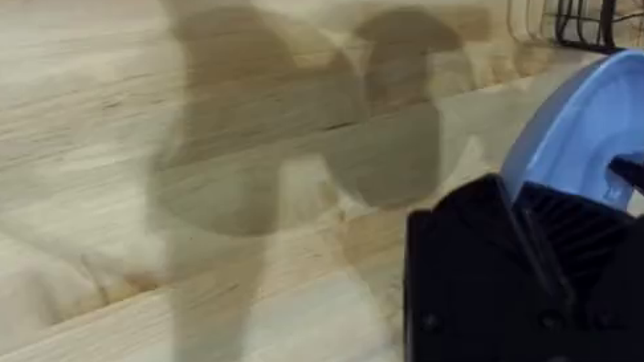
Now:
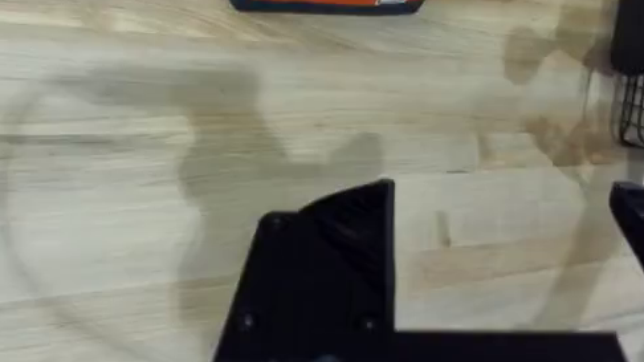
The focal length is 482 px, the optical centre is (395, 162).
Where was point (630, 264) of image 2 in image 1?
hidden
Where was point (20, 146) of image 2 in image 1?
out of view
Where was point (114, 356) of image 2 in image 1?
out of view
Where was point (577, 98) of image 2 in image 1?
out of view
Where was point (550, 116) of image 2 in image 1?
[462, 24]
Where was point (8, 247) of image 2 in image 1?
out of view
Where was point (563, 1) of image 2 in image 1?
out of view
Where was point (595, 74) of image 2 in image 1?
out of view
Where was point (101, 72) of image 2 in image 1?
out of view
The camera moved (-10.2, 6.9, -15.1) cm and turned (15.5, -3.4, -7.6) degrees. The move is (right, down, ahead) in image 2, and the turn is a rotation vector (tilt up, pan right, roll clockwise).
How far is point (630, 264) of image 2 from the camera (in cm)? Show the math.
In image 1: hidden, so can't triangulate
Depth by eye: about 71.3 cm
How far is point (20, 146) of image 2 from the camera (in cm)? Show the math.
In image 1: out of view, so can't triangulate
Depth by eye: about 40.1 cm
